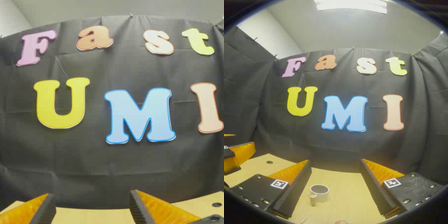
Question: the depth at the point at <205, 48> (centimeters)?
Answer: Approximately 109.7 centimeters

Question: the depth at the point at <60, 59> (centimeters)?
Answer: Approximately 104.5 centimeters

Question: the depth at the point at <21, 62> (centimeters)?
Answer: Approximately 104.8 centimeters

Question: the depth at the point at <188, 28> (centimeters)?
Answer: Approximately 113.9 centimeters

